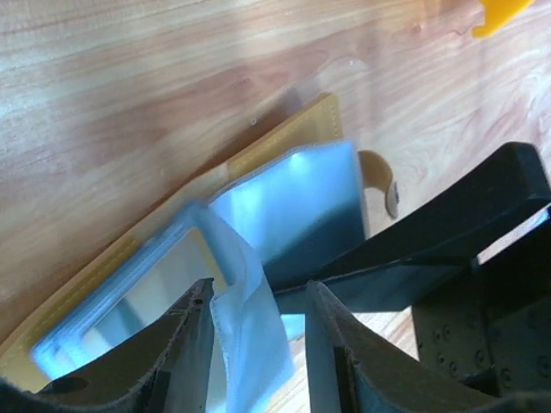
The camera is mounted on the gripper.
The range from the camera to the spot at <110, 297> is 6.1 inches.
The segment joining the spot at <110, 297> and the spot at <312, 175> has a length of 3.4 inches.
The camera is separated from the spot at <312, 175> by 7.5 inches.
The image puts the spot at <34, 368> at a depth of 5.7 inches.
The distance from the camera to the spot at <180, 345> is 3.6 inches.
